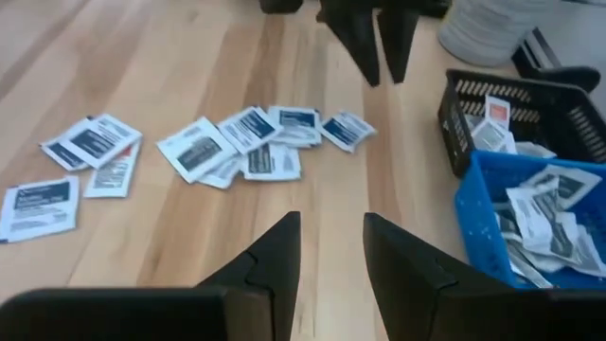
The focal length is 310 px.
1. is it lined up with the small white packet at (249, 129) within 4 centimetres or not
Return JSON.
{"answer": false}
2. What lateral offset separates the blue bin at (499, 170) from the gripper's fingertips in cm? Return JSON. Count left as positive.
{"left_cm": -15.9}
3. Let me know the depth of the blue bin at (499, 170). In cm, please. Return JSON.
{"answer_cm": 26.4}
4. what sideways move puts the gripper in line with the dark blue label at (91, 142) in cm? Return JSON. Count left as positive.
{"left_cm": 20.1}
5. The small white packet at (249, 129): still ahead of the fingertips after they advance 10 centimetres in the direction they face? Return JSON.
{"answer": true}
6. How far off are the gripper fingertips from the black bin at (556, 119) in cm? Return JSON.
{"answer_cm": 36.9}
